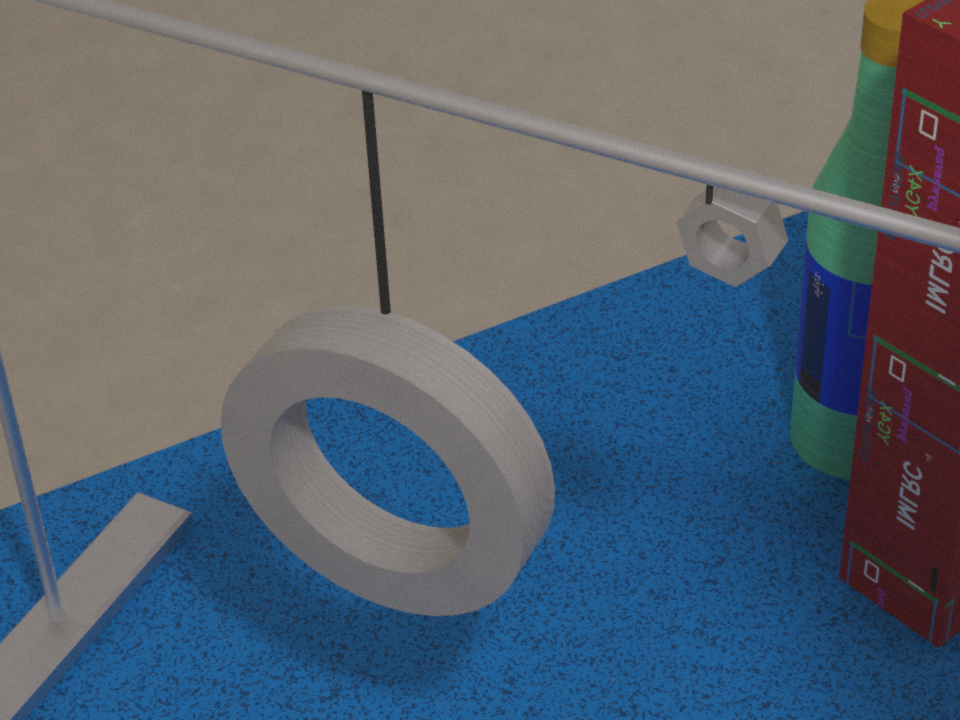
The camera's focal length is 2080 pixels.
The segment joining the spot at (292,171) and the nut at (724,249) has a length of 2075 mm.
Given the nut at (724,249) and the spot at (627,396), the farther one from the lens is the spot at (627,396).
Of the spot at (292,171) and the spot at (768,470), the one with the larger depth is the spot at (292,171).
